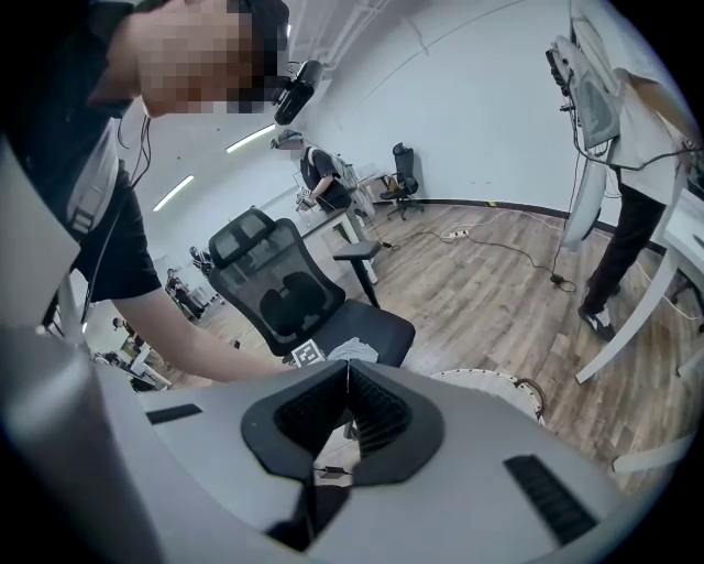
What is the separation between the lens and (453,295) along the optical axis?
1.086m

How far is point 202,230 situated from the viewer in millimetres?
3648

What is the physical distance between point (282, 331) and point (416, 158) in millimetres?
3007

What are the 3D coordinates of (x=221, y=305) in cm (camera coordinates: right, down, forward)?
(-332.1, 65.3, 354.0)

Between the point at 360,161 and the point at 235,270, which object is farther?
the point at 360,161

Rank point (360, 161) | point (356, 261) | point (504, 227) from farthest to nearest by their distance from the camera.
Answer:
point (360, 161) → point (504, 227) → point (356, 261)

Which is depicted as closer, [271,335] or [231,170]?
[271,335]

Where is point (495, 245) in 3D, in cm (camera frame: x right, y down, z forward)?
(130.4, -31.9, 123.7)

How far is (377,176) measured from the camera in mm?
2797

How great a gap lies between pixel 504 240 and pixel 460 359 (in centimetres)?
124.4

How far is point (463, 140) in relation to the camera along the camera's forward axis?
1.476 m

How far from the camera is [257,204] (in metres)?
4.218

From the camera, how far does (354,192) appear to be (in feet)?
5.110

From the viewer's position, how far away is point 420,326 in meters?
1.026

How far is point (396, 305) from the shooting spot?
127.0 cm

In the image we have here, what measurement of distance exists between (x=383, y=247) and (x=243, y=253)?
1.714 meters

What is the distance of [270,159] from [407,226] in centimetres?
446.2

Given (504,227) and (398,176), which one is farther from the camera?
(398,176)

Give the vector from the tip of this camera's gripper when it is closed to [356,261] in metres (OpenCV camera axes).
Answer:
(0.021, -0.122, 0.519)

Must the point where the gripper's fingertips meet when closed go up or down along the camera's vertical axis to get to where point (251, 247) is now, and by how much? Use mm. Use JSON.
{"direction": "up", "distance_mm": 214}

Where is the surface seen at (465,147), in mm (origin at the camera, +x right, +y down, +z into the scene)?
(1414, -1668, 1517)

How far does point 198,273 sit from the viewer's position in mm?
3864

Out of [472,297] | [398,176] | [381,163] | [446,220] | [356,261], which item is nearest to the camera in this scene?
[356,261]

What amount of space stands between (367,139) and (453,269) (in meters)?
3.134

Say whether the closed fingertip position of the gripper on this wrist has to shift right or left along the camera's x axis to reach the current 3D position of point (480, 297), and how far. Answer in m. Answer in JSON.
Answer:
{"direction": "right", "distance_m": 0.863}

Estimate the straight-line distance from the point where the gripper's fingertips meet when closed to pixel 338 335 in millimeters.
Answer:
627

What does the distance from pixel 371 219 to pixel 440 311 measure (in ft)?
8.830
